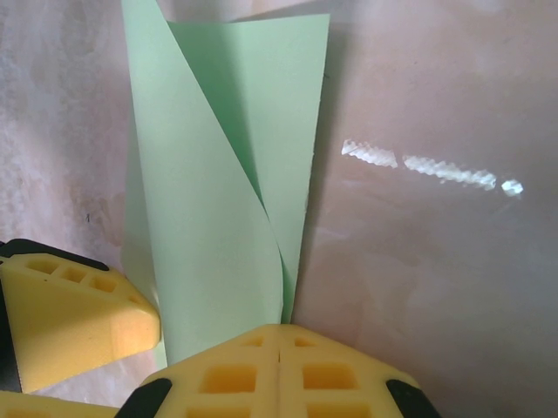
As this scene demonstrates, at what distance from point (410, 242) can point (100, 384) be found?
19.7 centimetres

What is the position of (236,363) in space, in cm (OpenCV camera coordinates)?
(-0.9, 3.1, 7.0)

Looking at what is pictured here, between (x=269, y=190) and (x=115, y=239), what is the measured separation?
0.10 meters

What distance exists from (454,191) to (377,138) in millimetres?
19

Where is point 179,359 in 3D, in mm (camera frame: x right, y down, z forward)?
(-37, 55, 127)

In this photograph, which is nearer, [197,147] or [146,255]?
[197,147]

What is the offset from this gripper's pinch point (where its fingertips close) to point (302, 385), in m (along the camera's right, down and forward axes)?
(0.003, -0.004, -0.032)

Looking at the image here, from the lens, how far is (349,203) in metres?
0.08

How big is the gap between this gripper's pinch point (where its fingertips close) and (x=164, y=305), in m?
0.05

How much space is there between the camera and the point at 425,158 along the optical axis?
0.218 ft

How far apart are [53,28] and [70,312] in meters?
0.14

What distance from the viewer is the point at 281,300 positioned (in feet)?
0.30

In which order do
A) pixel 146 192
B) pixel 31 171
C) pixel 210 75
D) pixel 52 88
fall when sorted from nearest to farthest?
1. pixel 210 75
2. pixel 146 192
3. pixel 52 88
4. pixel 31 171

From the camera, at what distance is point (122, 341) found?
0.13 meters

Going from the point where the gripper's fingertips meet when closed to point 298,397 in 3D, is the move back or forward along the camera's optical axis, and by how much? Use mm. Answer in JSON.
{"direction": "back", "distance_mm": 36}

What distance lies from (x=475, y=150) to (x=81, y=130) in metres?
0.17

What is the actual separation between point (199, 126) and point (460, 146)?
2.59 inches

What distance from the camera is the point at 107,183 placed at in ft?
0.50

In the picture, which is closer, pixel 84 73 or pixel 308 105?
pixel 308 105

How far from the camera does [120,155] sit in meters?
0.14

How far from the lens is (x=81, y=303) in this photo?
126 millimetres

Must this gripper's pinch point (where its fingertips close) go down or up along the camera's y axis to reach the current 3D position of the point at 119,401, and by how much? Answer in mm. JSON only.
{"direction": "down", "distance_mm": 63}

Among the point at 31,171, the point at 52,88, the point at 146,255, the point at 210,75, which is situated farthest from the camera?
the point at 31,171

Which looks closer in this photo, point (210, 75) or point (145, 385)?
point (145, 385)

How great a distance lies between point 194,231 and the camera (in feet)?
0.34

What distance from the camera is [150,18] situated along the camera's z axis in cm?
9.8

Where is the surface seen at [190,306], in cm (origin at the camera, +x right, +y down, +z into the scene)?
(-2.9, 3.0, 11.2)
